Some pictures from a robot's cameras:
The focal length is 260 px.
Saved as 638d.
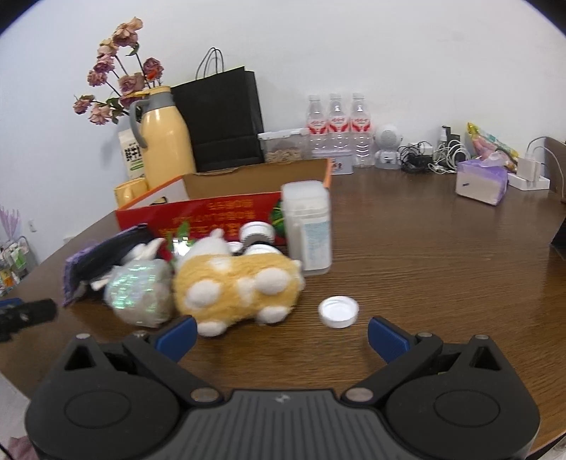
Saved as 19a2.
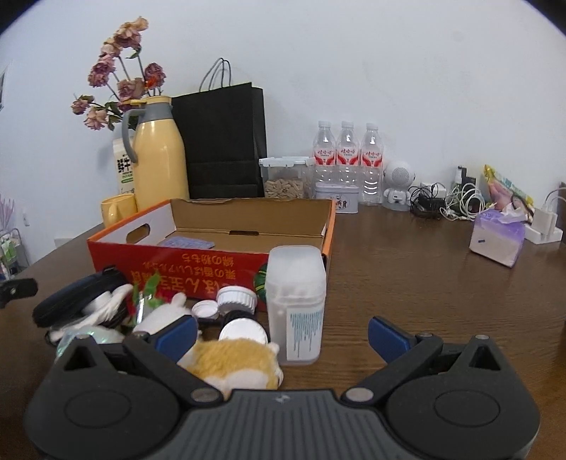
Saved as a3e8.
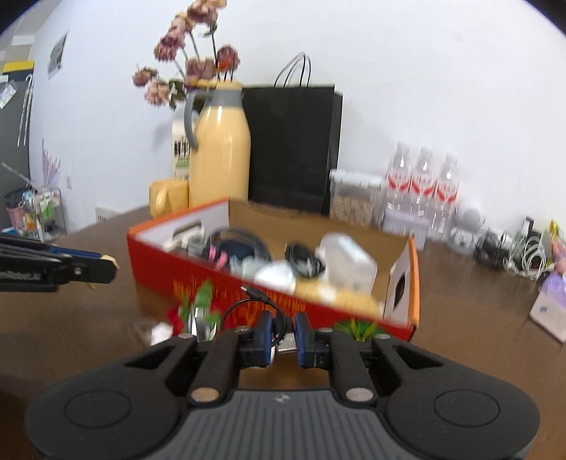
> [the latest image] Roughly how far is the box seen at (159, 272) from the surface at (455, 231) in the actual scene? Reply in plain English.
The straight-line distance between the box seen at (159, 272) and the surface at (455, 231) is 0.645 m.
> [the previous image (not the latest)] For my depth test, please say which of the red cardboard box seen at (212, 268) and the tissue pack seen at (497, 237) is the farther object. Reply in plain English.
Of the red cardboard box seen at (212, 268) and the tissue pack seen at (497, 237), the one sitting further away is the tissue pack.
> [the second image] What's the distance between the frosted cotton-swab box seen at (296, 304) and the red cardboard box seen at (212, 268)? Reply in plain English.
The red cardboard box seen at (212, 268) lies at a distance from the frosted cotton-swab box seen at (296, 304) of about 0.117 m.
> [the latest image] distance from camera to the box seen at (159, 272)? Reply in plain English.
The box seen at (159, 272) has a depth from the camera of 0.273 m.
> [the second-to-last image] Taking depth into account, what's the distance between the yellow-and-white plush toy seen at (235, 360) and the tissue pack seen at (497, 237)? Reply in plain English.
The yellow-and-white plush toy seen at (235, 360) and the tissue pack seen at (497, 237) sit about 0.455 m from each other.
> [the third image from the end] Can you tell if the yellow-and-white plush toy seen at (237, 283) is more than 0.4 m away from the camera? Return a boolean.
False
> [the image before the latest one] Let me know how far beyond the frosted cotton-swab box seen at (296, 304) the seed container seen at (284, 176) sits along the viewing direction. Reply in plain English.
The seed container seen at (284, 176) is farther from the camera than the frosted cotton-swab box seen at (296, 304) by 0.422 m.
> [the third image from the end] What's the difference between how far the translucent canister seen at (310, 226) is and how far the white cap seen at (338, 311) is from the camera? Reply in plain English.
With the white cap seen at (338, 311) set to zero depth, the translucent canister seen at (310, 226) sits at 0.036 m.
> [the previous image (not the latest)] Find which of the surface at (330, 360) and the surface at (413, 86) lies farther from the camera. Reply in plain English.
When the surface at (330, 360) and the surface at (413, 86) are compared by camera distance, the farther is the surface at (413, 86).
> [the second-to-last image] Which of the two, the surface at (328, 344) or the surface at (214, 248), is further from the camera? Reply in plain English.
Comparing the surface at (328, 344) with the surface at (214, 248), the object at greater depth is the surface at (214, 248).
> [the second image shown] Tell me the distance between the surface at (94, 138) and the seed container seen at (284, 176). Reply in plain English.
The real-world distance between the surface at (94, 138) and the seed container seen at (284, 176) is approximately 0.817 m.
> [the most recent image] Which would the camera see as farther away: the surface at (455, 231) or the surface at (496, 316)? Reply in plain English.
Of the two, the surface at (455, 231) and the surface at (496, 316), the farther is the surface at (455, 231).
